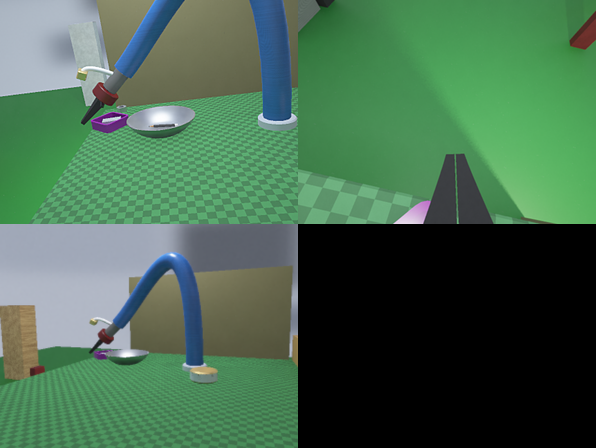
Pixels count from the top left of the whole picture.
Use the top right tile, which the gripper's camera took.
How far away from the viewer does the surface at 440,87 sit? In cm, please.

105.8 centimeters

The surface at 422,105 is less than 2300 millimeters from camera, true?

Yes

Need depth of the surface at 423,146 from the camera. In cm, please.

88.5 centimeters

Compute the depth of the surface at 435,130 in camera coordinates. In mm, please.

931 millimeters

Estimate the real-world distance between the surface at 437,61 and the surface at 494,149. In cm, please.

67.7 centimeters

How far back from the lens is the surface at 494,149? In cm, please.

91.2 centimeters

